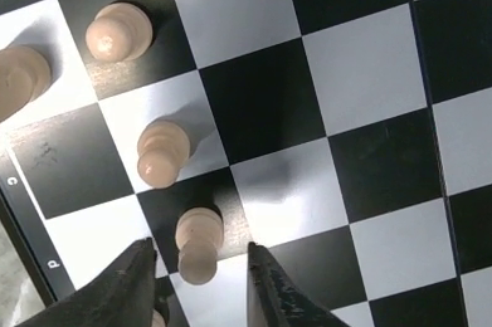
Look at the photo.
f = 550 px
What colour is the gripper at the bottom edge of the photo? The gripper is black.
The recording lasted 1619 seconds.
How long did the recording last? The recording lasted 1619 seconds.
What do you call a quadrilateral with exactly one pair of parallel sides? A trapezoid (or trapezium)
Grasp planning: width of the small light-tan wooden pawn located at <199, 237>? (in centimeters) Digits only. 1.5
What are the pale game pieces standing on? The pale game pieces are standing on a checkered board.
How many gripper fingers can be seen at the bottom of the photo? Two gripper fingers can be seen.
